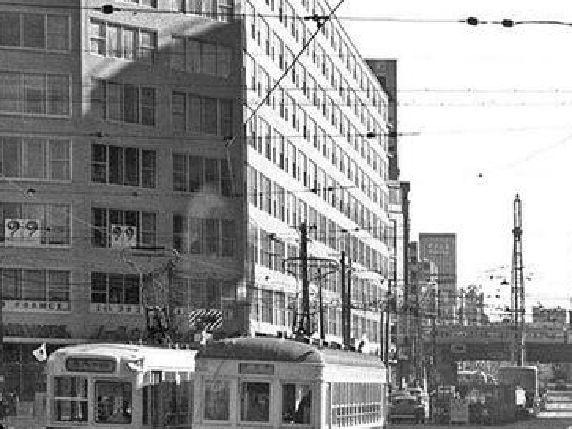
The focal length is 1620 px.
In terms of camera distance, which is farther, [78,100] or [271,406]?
[78,100]

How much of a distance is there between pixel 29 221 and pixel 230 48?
14375mm

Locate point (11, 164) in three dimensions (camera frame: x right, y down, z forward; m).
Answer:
(-12.26, -2.22, 72.25)

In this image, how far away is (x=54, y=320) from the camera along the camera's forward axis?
7390 cm

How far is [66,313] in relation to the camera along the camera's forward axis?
73989 millimetres

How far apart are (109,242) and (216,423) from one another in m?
46.8

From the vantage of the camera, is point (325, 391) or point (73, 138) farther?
point (73, 138)

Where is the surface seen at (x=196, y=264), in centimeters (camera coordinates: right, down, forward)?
(-428, 236, 7702)

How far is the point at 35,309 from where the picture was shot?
73.5 metres

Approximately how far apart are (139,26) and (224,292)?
43.7 feet

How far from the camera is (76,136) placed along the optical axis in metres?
74.2

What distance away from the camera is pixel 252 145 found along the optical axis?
7985 cm

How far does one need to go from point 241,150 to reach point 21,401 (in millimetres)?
16894

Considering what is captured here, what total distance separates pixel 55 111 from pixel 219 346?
46.1 meters

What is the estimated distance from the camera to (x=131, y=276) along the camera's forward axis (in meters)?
75.6

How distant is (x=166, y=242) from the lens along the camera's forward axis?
7698 centimetres

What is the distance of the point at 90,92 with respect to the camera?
74538mm

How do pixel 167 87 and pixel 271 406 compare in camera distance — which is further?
pixel 167 87

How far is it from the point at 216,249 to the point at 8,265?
35.3 feet

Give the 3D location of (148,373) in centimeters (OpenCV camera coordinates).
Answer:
(-251, 290, 2946)

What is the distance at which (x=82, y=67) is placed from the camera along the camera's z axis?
74395 mm
